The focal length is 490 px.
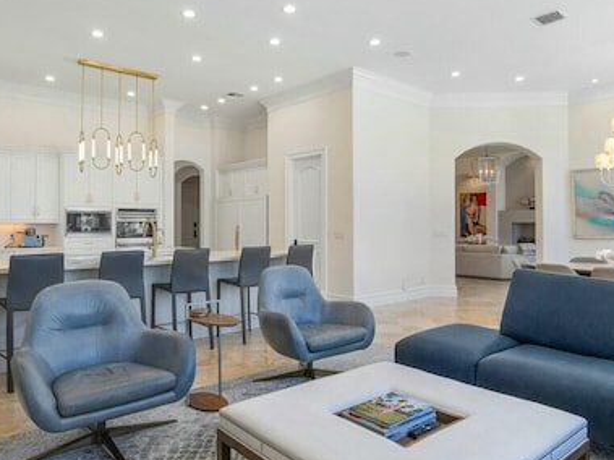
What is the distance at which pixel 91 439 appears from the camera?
2.63m

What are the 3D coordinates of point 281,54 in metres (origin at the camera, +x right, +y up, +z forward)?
(-0.31, 2.15, 6.13)

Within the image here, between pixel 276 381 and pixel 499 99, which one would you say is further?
pixel 499 99

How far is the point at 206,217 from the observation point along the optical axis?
9421mm

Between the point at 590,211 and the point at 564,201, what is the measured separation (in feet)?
1.33

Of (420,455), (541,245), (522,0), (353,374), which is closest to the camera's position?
(420,455)

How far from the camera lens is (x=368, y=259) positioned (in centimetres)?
693

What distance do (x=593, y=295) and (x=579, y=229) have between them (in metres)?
5.35

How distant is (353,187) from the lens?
670 centimetres

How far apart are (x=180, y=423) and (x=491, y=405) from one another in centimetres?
183

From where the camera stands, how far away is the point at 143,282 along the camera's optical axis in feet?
14.4

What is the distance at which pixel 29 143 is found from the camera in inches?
300

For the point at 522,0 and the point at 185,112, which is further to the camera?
the point at 185,112

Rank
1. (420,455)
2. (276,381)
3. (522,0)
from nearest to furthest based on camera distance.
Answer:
1. (420,455)
2. (276,381)
3. (522,0)

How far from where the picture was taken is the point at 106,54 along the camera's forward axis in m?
6.17

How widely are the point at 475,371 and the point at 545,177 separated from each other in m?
5.90

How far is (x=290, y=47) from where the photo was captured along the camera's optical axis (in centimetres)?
591

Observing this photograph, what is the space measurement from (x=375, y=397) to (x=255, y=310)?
3527mm

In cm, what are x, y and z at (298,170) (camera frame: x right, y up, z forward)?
(-11, 91, 772)

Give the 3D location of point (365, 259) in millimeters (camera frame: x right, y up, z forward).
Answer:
(828, -427, 6881)

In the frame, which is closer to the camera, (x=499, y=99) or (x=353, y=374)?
(x=353, y=374)

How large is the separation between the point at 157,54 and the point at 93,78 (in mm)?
1501

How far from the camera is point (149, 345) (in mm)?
2786
